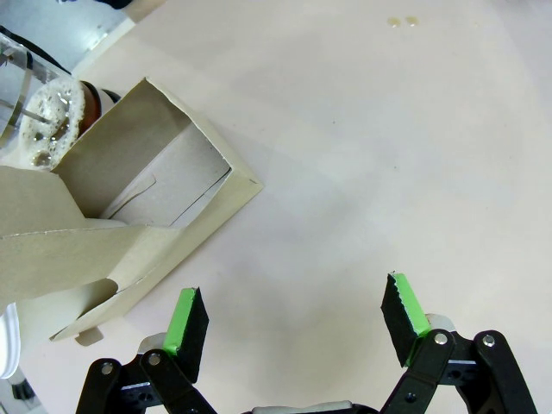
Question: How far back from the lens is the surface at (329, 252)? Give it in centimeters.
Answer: 23.4

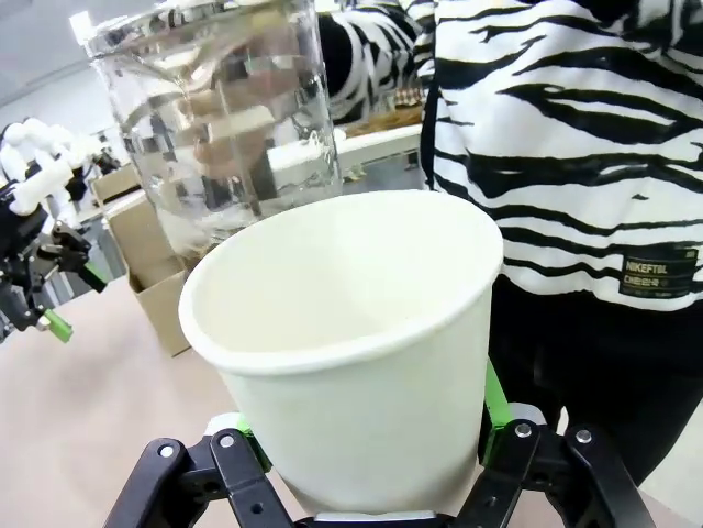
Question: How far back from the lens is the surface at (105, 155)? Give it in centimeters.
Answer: 184.0

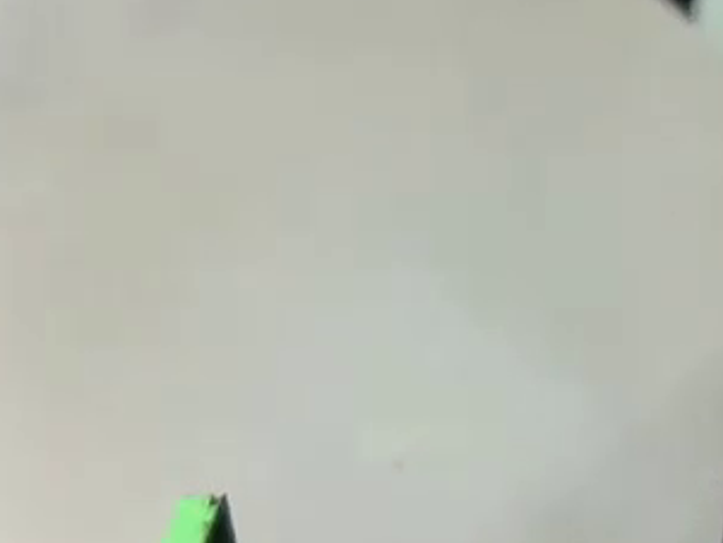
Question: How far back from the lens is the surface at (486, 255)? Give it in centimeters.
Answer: 46.9

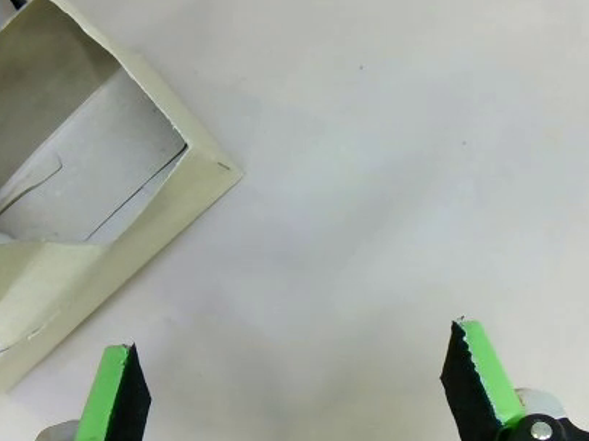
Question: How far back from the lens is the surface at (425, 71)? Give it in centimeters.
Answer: 24.0

